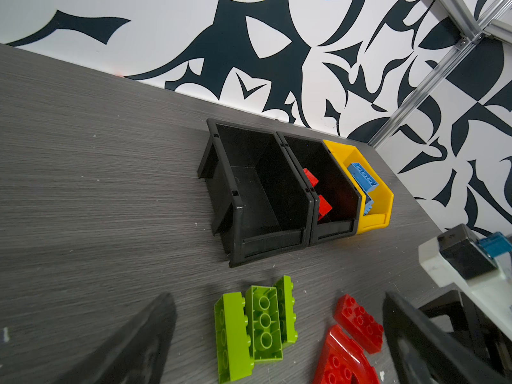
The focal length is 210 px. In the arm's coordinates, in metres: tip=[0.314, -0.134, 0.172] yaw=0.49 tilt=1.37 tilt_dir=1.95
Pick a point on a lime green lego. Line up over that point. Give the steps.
Lime green lego: at (284, 285)
Spot straight below the gripper: (191, 379)
Error right in the picture: about 0.076 m
Error up in the picture: about 0.079 m
Picture right, in the arm's axes = (cos(yaw), sin(yaw)) = (cos(0.49), sin(0.49)) = (0.882, 0.471)
Picture up, in the arm's axes = (-sin(yaw), cos(yaw)) = (-0.471, 0.882)
Move = error right * picture right + error up * picture up = 0.076 * (0.882, 0.471) + 0.079 * (-0.471, 0.882) = (0.030, 0.105) m
Target = tip + move = (0.314, -0.134) + (0.030, 0.105) = (0.344, -0.029) m
Distance to move = sqrt(0.030^2 + 0.105^2) = 0.109 m
Lined up before moving (within 0.02 m)? 0.109 >= 0.02, so no
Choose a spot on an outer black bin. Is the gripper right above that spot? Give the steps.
Outer black bin: at (261, 199)
Spot straight below the gripper: (191, 379)
Error right in the picture: about 0.050 m
Error up in the picture: about 0.223 m
Picture right, in the arm's axes = (cos(yaw), sin(yaw)) = (cos(0.49), sin(0.49)) = (0.882, 0.471)
Picture up, in the arm's axes = (-sin(yaw), cos(yaw)) = (-0.471, 0.882)
Move = error right * picture right + error up * picture up = 0.050 * (0.882, 0.471) + 0.223 * (-0.471, 0.882) = (-0.061, 0.220) m
Target = tip + move = (0.314, -0.134) + (-0.061, 0.220) = (0.253, 0.086) m
Distance to move = sqrt((-0.061)^2 + 0.220^2) = 0.228 m
Lined up (within 0.02 m)? 0.228 >= 0.02, so no
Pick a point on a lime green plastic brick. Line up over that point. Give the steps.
Lime green plastic brick: at (261, 296)
Spot straight below the gripper: (191, 379)
Error right in the picture: about 0.051 m
Error up in the picture: about 0.067 m
Picture right, in the arm's axes = (cos(yaw), sin(yaw)) = (cos(0.49), sin(0.49)) = (0.882, 0.471)
Picture up, in the arm's axes = (-sin(yaw), cos(yaw)) = (-0.471, 0.882)
Move = error right * picture right + error up * picture up = 0.051 * (0.882, 0.471) + 0.067 * (-0.471, 0.882) = (0.013, 0.083) m
Target = tip + move = (0.314, -0.134) + (0.013, 0.083) = (0.327, -0.051) m
Distance to move = sqrt(0.013^2 + 0.083^2) = 0.084 m
Lined up before moving (within 0.02 m)? 0.084 >= 0.02, so no
